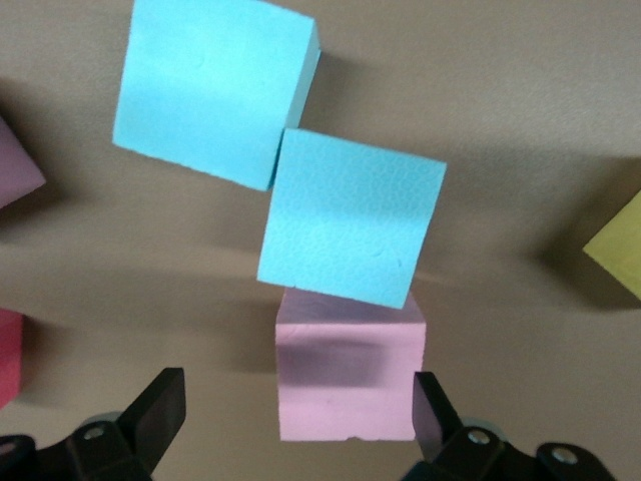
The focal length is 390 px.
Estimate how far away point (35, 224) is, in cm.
21.0
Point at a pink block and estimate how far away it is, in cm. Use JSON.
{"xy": [351, 355], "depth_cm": 16.3}
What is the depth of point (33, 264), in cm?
21.6
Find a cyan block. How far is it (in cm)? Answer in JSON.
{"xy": [353, 207], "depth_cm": 14.3}
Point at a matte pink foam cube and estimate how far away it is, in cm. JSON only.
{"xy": [10, 320], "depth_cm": 21.9}
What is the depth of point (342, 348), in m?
0.162
